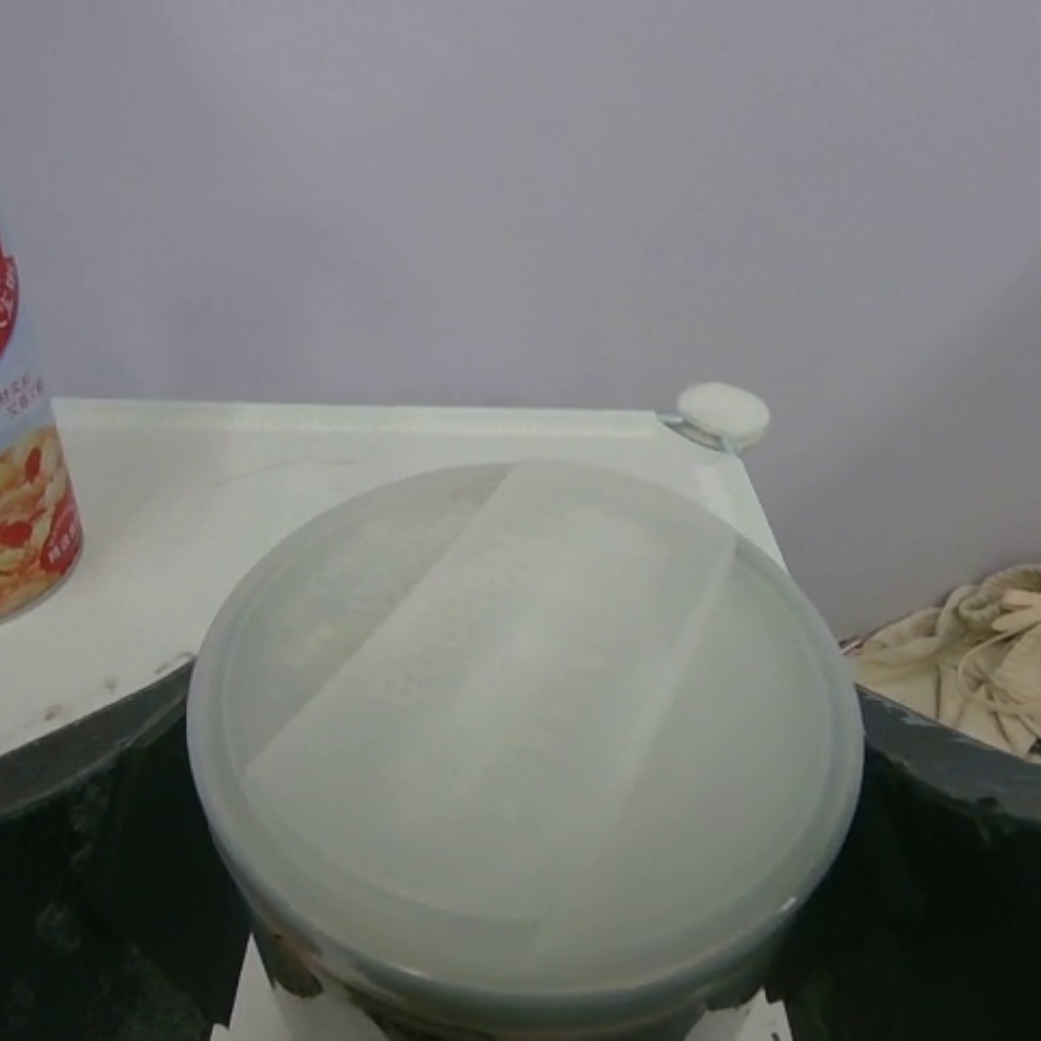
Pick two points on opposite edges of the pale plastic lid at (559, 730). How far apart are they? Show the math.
Physical span ≈ 6.9 cm
Endpoints: (189, 730), (859, 730)
Apparent span = 859 − 189 = 670 px
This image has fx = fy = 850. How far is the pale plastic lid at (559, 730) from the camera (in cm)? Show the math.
Depth = focal length × physical span ÷ apparent span = 850 × 6.9 ÷ 670 = 8.8 cm
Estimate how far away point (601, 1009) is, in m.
0.07
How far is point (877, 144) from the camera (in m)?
0.41
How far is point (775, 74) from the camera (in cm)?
38.6
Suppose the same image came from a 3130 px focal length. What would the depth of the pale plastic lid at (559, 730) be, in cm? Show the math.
Depth = focal length × physical span ÷ apparent span = 3130 × 6.9 ÷ 670 = 32.2 cm
